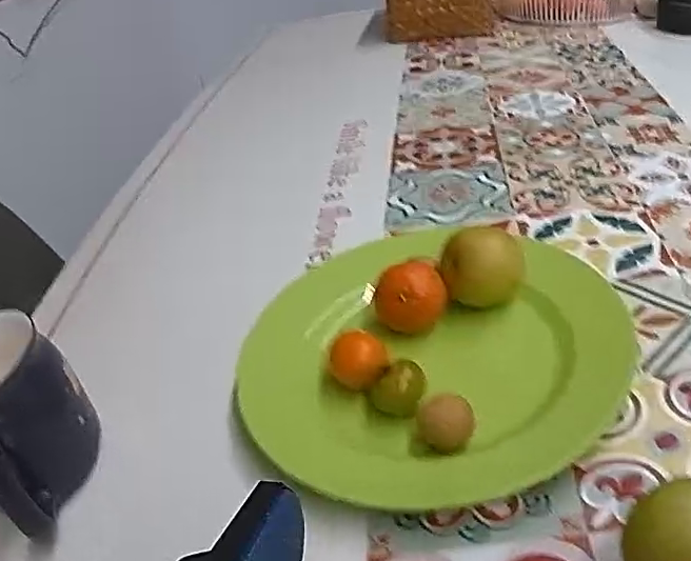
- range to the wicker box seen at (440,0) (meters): 0.871
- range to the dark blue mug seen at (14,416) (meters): 0.295
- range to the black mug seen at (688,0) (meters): 0.786
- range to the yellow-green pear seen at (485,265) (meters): 0.357
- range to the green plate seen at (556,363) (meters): 0.330
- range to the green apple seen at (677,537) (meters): 0.198
